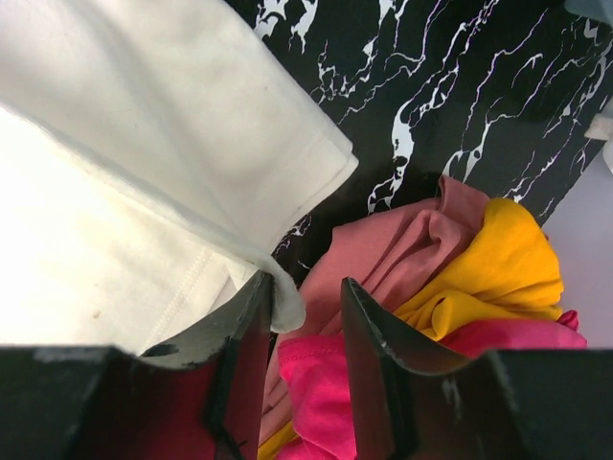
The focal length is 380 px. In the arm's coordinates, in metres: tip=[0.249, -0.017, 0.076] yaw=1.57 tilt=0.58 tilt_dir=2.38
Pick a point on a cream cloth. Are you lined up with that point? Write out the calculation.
Cream cloth: pixel (165, 152)
Spot straight below the gripper: (260, 226)
Error right in the image ≈ -0.041 m
Error up in the image ≈ 0.043 m
Image right, in the arm's axes = (cos(yaw), sin(yaw)) = (cos(1.57), sin(1.57)) = (0.001, 1.000)
Image up, in the arm's axes = (-sin(yaw), cos(yaw)) = (-1.000, 0.001)
Move = error right × image right + error up × image up = -0.041 × (0.001, 1.000) + 0.043 × (-1.000, 0.001) = (-0.043, -0.041) m
Target = tip + move = (0.249, -0.017) + (-0.043, -0.041) = (0.206, -0.058) m
Length of the move = √((-0.043)² + (-0.041)²) = 0.059 m
Lined up (within 0.02 m)? 0.059 ≥ 0.02, so no
